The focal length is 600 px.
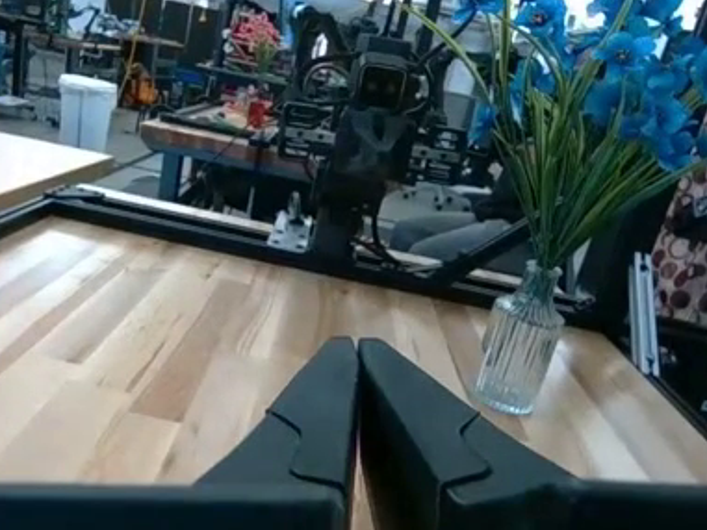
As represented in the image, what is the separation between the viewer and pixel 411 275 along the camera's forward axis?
0.77 meters

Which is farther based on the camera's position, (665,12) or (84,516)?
(665,12)

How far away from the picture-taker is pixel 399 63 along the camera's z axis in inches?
23.03

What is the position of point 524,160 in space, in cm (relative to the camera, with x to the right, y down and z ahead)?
(13.5, -8.4, 49.2)

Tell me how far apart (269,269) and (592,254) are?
16.19 inches

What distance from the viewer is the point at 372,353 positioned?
0.317 feet

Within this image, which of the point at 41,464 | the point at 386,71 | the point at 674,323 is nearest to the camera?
the point at 41,464

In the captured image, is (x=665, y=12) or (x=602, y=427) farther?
(x=602, y=427)

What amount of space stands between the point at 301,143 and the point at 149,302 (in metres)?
0.22

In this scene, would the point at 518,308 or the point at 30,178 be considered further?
the point at 30,178

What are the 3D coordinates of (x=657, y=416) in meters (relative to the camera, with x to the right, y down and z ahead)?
(0.287, 0.144, 0.590)

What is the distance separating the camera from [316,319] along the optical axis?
623 mm

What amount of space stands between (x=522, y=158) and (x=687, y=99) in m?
0.12

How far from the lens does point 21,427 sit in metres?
0.36

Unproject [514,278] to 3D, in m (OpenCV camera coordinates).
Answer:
(0.224, 0.019, 0.861)

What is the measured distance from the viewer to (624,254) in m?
0.76

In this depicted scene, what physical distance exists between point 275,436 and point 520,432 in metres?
0.47

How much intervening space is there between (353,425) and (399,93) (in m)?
0.55

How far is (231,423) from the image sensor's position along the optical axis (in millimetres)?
416

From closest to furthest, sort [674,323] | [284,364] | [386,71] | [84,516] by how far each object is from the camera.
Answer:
[84,516]
[284,364]
[386,71]
[674,323]

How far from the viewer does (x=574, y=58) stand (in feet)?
1.37

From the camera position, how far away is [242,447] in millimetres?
64

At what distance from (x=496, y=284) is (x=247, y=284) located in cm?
34.1
